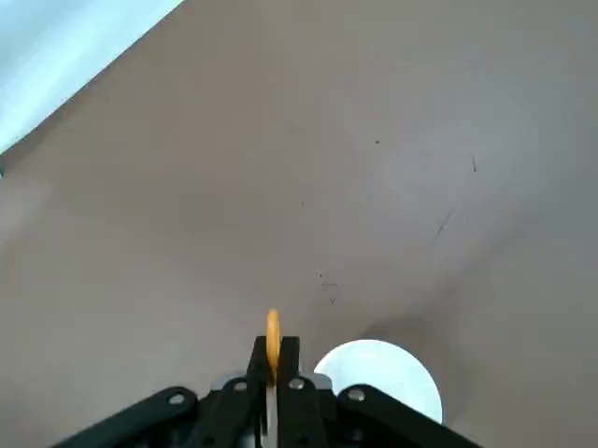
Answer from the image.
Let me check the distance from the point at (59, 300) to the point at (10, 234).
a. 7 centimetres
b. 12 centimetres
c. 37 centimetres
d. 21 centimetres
b
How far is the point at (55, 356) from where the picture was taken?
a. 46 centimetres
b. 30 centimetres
a
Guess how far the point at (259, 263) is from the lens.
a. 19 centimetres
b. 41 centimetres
b
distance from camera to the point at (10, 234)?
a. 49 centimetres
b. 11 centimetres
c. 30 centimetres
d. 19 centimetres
a
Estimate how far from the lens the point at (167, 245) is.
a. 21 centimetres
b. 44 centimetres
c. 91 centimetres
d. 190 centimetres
b
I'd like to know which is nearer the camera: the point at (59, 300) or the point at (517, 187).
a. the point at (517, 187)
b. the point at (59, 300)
a
